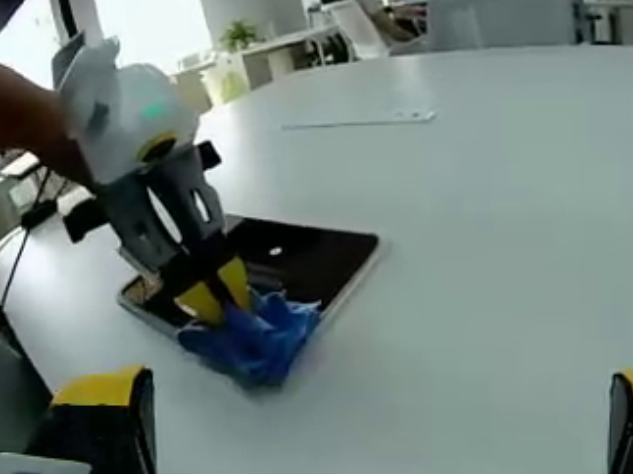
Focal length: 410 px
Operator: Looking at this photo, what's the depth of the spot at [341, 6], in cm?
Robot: 220.2 cm.
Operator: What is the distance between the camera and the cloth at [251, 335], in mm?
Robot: 248 mm.
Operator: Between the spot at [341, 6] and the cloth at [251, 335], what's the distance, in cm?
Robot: 243.3 cm.
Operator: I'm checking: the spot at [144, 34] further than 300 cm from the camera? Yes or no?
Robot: Yes.
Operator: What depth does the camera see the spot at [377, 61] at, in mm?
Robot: 1218 mm.
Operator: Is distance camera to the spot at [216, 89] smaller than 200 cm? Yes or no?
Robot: No.
